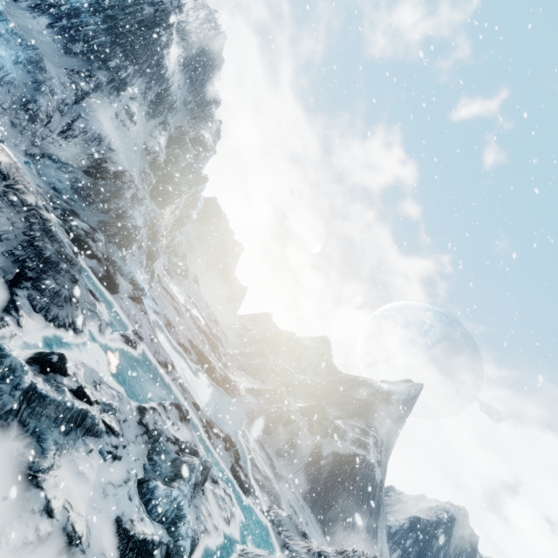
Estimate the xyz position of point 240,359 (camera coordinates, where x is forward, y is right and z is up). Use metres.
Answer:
(52.62, -7.32, -15.21)

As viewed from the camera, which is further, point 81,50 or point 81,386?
point 81,50

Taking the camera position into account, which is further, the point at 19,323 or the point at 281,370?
the point at 281,370

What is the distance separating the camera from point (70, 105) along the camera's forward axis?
21766 millimetres

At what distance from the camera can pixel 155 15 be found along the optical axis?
93.6 feet

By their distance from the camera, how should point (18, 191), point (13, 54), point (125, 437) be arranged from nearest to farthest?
point (125, 437) < point (18, 191) < point (13, 54)

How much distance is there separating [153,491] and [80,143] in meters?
25.5

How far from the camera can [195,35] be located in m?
39.5

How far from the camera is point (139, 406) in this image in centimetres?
1180

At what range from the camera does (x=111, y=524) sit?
22.9 ft

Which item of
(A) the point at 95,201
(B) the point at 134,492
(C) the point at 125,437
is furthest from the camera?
(A) the point at 95,201

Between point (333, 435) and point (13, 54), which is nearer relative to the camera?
point (13, 54)

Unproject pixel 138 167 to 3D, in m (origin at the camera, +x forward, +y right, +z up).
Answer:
(32.75, -16.53, 13.05)

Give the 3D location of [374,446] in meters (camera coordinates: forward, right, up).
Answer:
(48.38, 16.55, -29.10)

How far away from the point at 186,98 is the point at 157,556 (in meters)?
50.8

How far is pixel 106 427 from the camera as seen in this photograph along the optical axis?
28.5ft

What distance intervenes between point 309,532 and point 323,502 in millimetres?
9408

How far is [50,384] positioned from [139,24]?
1398 inches

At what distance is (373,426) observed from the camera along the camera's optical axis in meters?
53.3

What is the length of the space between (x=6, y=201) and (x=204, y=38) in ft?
145

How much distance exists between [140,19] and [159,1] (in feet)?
10.2

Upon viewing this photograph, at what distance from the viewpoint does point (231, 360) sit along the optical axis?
167 feet

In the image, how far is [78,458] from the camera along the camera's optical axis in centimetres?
729
